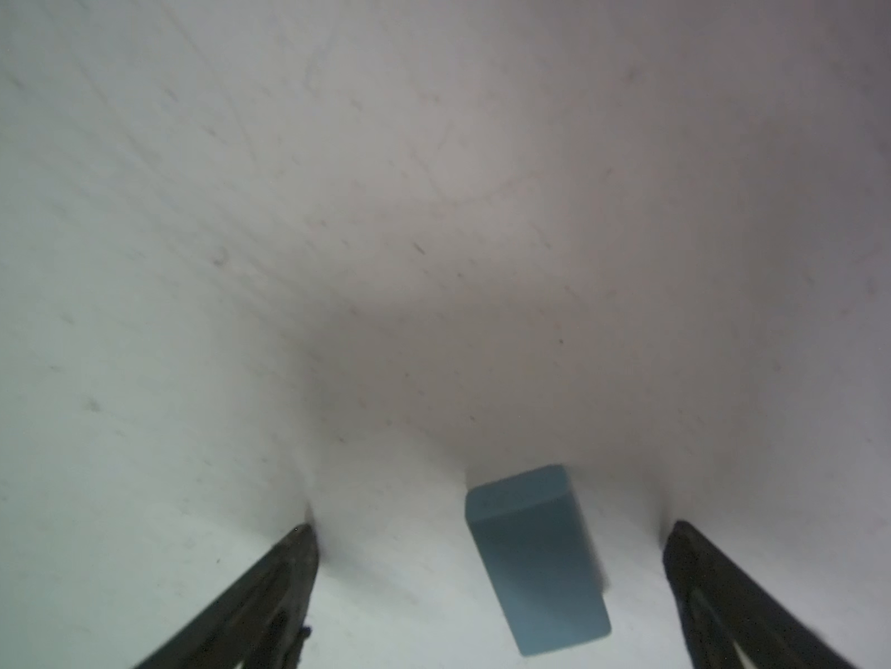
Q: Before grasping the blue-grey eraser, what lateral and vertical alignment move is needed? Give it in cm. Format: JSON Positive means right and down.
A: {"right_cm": 0.9, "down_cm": 0.0}
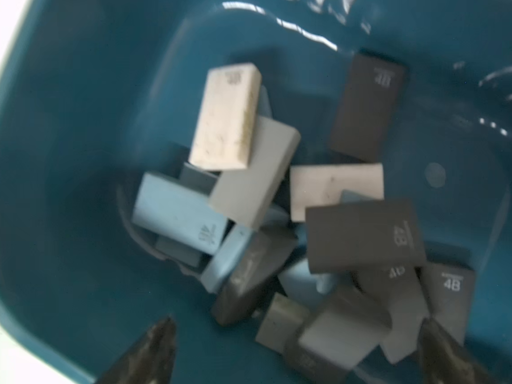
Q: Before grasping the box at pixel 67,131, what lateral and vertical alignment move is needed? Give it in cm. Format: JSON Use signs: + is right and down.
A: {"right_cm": -10.2, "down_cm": -3.9}
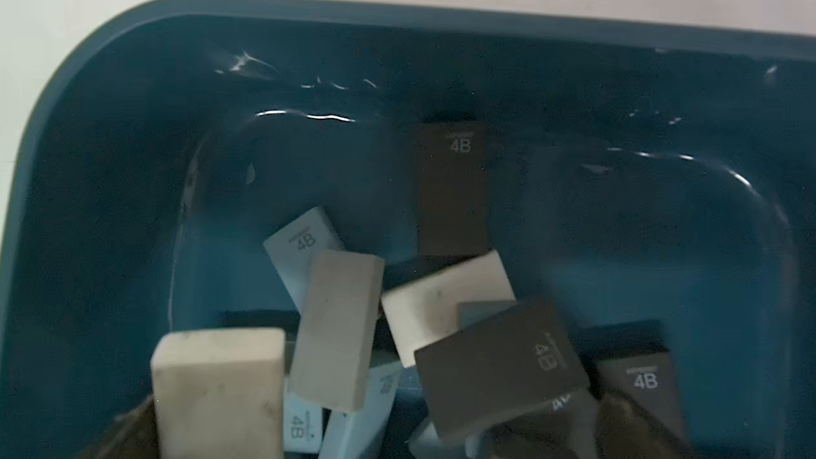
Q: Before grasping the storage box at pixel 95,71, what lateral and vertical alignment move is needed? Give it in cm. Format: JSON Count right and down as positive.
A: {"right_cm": -8.0, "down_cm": -5.7}
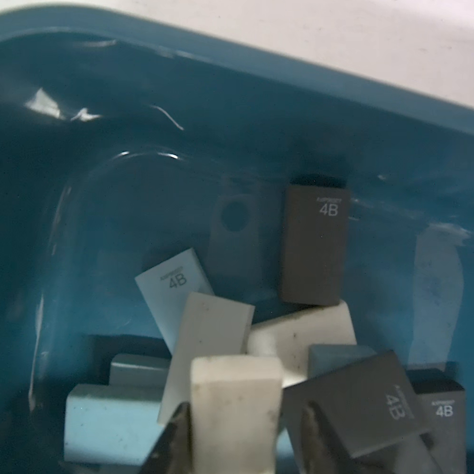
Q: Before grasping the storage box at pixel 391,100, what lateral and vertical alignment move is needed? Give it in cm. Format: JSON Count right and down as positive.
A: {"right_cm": 3.1, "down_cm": -8.2}
